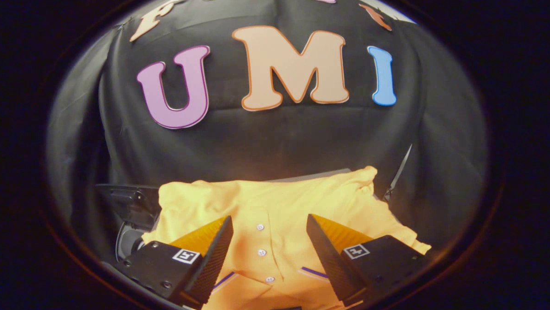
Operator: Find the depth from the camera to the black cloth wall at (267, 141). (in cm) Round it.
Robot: 46
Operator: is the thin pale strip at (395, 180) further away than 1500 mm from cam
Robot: no
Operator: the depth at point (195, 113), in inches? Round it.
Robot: 15
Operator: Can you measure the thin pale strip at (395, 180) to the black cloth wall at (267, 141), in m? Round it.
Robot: 0.96
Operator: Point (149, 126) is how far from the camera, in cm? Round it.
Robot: 39
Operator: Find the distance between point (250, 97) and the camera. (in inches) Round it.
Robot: 14
